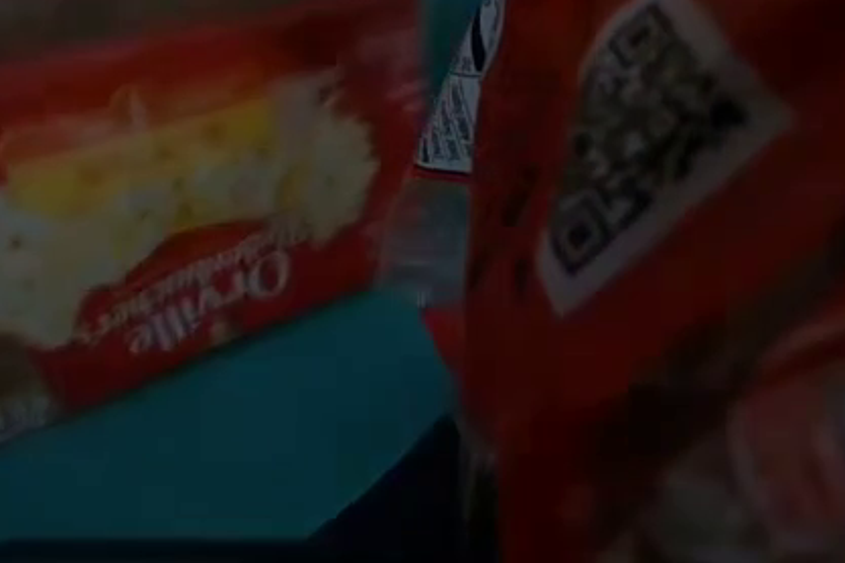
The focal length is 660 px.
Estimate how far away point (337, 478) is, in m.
0.195
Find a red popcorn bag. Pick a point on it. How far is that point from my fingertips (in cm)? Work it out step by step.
Where the fingertips would meet: pixel (532, 420), depth ≈ 11.0 cm
Red popcorn bag: pixel (108, 201), depth ≈ 16.4 cm
Forward = object depth - fingertip depth = 16.4 - 11.0 = 5.4 cm
Right of the fingertips ≈ -10.1 cm
Down from the fingertips ≈ -4.5 cm
Straight-line distance = sqrt(forward^2 + right^2 + down^2) = sqrt(5.4^2 + (-10.1)^2 + (-4.5)^2) = 12.3 cm
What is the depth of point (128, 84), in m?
0.157
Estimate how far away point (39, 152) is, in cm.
15.1
